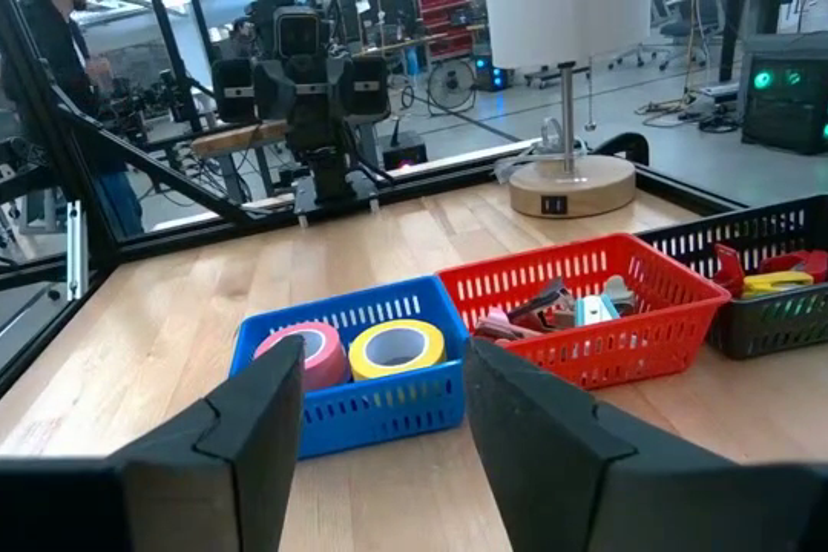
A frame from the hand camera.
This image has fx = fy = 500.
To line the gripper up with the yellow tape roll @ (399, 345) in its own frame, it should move 2.7 centimetres right and 10.2 centimetres down.
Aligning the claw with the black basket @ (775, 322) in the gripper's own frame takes 24.8 centimetres right and 7.4 centimetres down.
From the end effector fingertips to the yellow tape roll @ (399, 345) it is 22.0 centimetres.
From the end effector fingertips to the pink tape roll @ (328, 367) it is 21.8 centimetres.
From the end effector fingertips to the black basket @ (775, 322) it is 30.9 centimetres.
